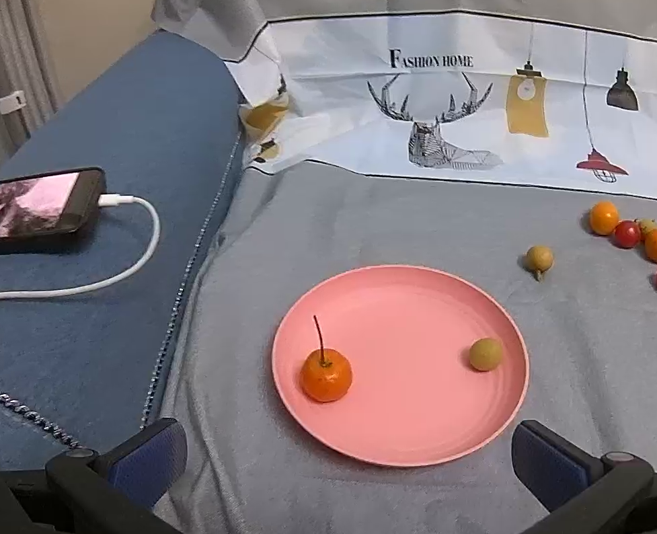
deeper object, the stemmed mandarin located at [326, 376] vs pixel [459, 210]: pixel [459, 210]
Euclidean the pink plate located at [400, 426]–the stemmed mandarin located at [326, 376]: 66 mm
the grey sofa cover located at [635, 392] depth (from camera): 356 mm
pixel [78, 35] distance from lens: 872 mm
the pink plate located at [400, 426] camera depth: 351 mm
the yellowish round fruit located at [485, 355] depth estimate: 378 mm
